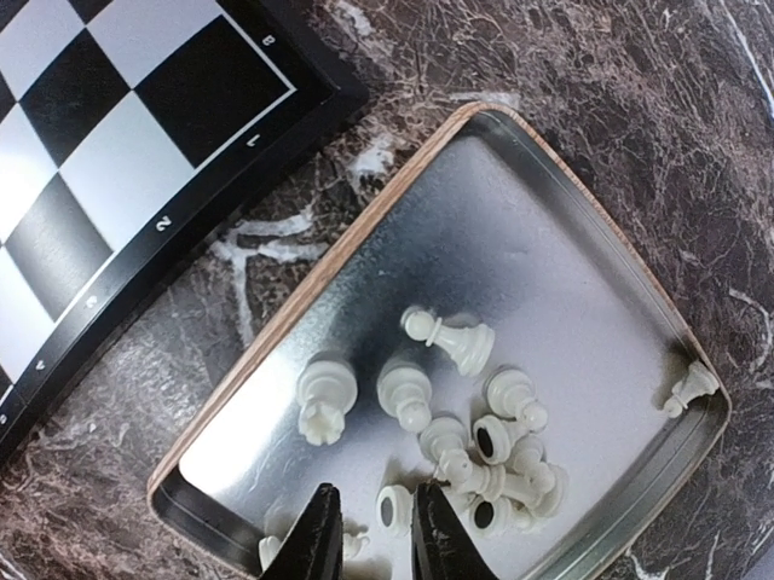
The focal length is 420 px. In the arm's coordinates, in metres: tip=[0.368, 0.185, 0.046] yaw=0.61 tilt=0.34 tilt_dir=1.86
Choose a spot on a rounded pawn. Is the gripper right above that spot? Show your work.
Rounded pawn: pixel (404, 389)
Spot straight below the gripper: (366, 442)
Error right in the image ≈ 0.011 m
Error up in the image ≈ 0.021 m
Image right, in the arm's axes = (cos(yaw), sin(yaw)) = (cos(0.61), sin(0.61)) = (0.820, 0.573)
Image up, in the arm's axes = (-sin(yaw), cos(yaw)) = (-0.573, 0.820)
Move = error right · image right + error up · image up = 0.011 · (0.820, 0.573) + 0.021 · (-0.573, 0.820) = (-0.003, 0.024) m
Goal = tip + move = (0.368, 0.185) + (-0.003, 0.024) = (0.365, 0.209) m
Distance to move = √((-0.003)² + 0.024²) = 0.024 m
Lined up (within 0.02 m)? 0.024 ≥ 0.02, so no
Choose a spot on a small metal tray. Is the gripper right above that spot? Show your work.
Small metal tray: pixel (485, 230)
Spot straight below the gripper: (366, 442)
Error right in the image ≈ 0.037 m
Error up in the image ≈ 0.065 m
Image right, in the arm's axes = (cos(yaw), sin(yaw)) = (cos(0.61), sin(0.61)) = (0.820, 0.573)
Image up, in the arm's axes = (-sin(yaw), cos(yaw)) = (-0.573, 0.820)
Move = error right · image right + error up · image up = 0.037 · (0.820, 0.573) + 0.065 · (-0.573, 0.820) = (-0.007, 0.075) m
Goal = tip + move = (0.368, 0.185) + (-0.007, 0.075) = (0.361, 0.260) m
Distance to move = √((-0.007)² + 0.075²) = 0.075 m
Lined up (within 0.02 m)? 0.075 ≥ 0.02, so no
